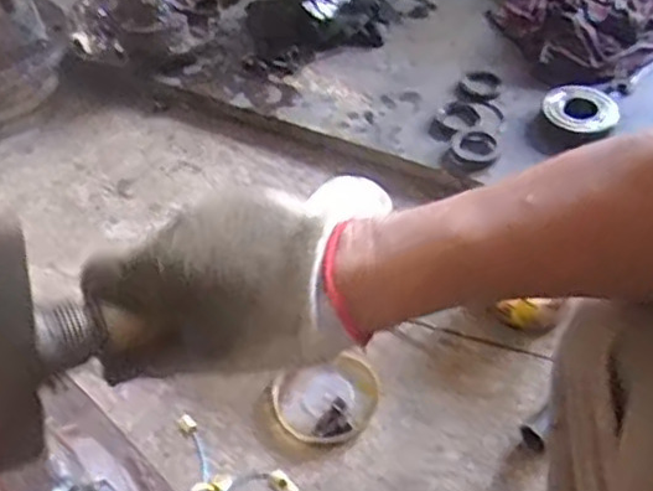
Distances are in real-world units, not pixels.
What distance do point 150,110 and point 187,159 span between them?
13.5cm

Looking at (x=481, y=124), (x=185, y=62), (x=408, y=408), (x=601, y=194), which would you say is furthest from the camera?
(x=185, y=62)

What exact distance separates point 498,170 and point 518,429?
360 mm

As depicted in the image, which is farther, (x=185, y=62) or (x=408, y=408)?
(x=185, y=62)

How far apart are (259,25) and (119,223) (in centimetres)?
44.6

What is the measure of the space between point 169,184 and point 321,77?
11.47 inches

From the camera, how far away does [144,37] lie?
4.064 ft

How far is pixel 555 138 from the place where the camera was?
106.9cm

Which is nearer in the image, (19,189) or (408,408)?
(408,408)

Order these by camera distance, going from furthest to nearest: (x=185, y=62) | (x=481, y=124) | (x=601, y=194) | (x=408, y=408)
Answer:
(x=185, y=62), (x=481, y=124), (x=408, y=408), (x=601, y=194)

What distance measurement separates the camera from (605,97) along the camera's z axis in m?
1.13

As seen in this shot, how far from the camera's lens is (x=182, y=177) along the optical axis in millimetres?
1146

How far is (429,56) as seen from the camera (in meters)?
1.25

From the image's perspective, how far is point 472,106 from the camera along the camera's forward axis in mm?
1160

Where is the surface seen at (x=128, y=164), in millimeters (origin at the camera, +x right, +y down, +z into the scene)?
(-291, -120, 1173)

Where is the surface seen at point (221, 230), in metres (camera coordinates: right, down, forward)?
(-0.047, -0.007, 0.356)

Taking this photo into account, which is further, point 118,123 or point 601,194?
point 118,123

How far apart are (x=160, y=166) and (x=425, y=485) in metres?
0.61

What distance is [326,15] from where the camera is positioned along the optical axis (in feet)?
4.26

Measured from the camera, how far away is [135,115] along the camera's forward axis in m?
1.24

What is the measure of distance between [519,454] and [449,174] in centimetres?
39.9

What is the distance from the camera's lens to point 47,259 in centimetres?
104.9

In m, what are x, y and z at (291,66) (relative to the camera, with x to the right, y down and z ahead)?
(-0.056, -0.288, 1.259)
